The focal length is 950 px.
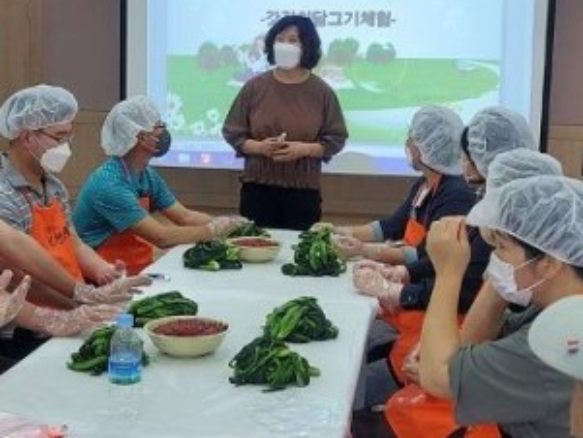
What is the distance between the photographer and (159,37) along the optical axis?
645 cm

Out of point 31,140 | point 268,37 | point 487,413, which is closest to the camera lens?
point 487,413

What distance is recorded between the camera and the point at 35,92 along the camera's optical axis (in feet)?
10.4

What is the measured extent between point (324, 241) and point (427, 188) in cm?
42

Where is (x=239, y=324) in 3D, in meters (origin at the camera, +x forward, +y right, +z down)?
(2.65, -0.15, 0.29)

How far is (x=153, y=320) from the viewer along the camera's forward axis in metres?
2.50

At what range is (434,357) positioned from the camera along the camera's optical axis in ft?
6.74

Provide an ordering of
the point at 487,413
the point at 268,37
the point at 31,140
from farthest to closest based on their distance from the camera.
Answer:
1. the point at 268,37
2. the point at 31,140
3. the point at 487,413

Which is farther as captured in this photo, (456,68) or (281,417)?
(456,68)

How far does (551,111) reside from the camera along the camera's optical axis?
7009mm

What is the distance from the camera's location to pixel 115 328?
2303 millimetres

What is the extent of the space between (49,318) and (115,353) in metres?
0.52

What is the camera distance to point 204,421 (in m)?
1.93

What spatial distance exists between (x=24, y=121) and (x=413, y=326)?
1430 mm

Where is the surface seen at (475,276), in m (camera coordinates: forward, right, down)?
(2.79, 0.53, 0.16)

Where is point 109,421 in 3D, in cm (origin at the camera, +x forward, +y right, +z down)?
(192, -37, 41)

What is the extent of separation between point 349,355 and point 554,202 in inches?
27.5

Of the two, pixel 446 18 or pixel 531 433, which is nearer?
pixel 531 433

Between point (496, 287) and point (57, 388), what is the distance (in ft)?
3.28

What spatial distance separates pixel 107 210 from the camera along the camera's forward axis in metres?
3.57

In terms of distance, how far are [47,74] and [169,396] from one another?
573 cm

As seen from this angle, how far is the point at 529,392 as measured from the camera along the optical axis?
1.80m

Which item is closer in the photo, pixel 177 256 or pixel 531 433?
pixel 531 433
